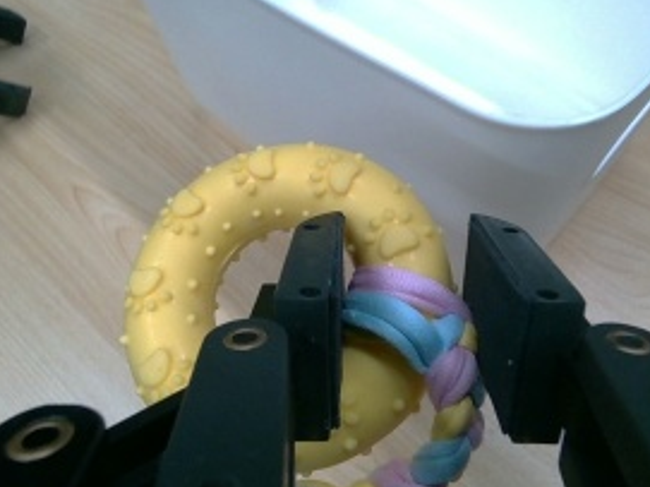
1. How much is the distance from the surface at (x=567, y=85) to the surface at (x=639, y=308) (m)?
0.141 m
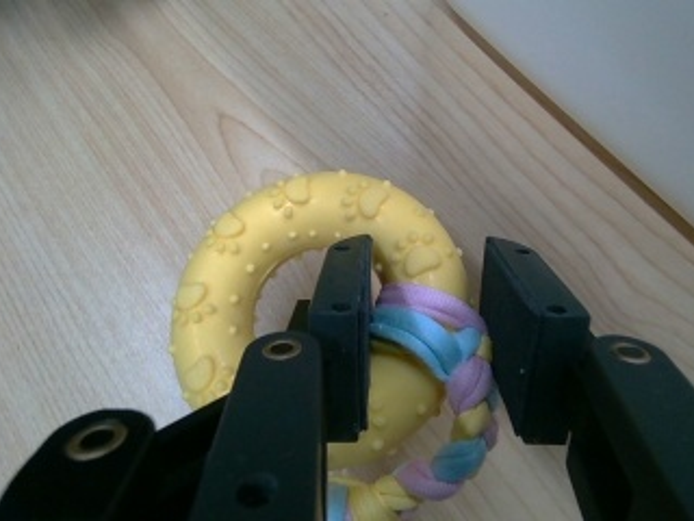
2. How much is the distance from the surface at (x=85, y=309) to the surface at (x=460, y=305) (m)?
0.127 m
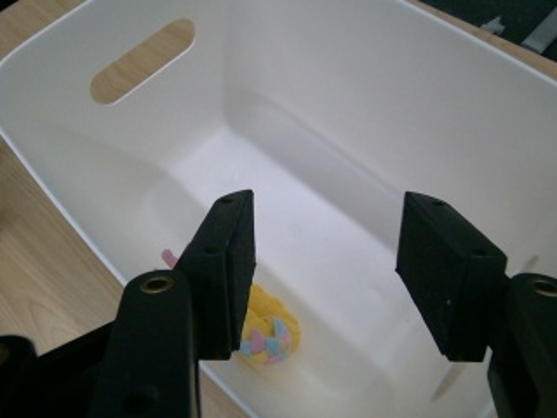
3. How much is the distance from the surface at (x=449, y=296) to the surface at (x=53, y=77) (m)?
0.225 m
